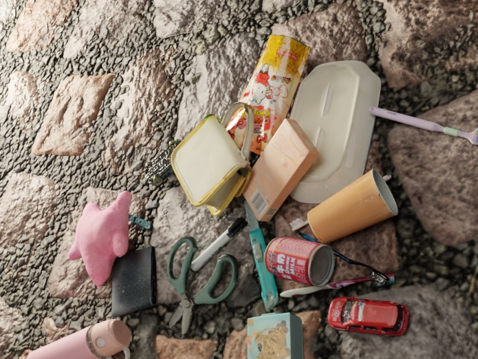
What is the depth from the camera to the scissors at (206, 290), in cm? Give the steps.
Opposite edges: (185, 236), (185, 334)
True span across the view: about 16.7 cm
Apparent span = 334 - 236 = 98 px
Focal length: about 630 px
Depth = focal length * true span / apparent span = 630 * 16.7 / 98 = 107.4 cm
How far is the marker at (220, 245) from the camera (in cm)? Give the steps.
Opposite edges: (191, 269), (244, 218)
True span across the view: about 12.8 cm
Apparent span = sqrt((244 - 191)^2 + (269 - 218)^2) = 74 px
Depth = focal length * true span / apparent span = 630 * 12.8 / 74 = 109.0 cm
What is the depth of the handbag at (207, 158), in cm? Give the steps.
Opposite edges: (212, 114), (212, 214)
True span across the view: about 17.5 cm
Apparent span = 214 - 114 = 100 px
Depth = focal length * true span / apparent span = 630 * 17.5 / 100 = 110.2 cm
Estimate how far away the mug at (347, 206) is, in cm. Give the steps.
Opposite edges: (309, 225), (390, 189)
True span across the view: about 13.5 cm
Apparent span = sqrt((390 - 309)^2 + (225 - 189)^2) = 89 px
Depth = focal length * true span / apparent span = 630 * 13.5 / 89 = 95.6 cm
